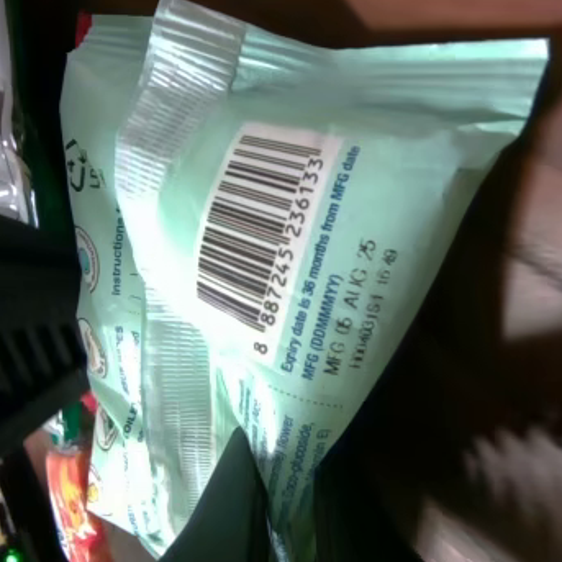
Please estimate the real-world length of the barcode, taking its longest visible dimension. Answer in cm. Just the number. 2.9
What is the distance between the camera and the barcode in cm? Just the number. 7.5
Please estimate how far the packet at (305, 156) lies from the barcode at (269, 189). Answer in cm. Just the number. 0.7
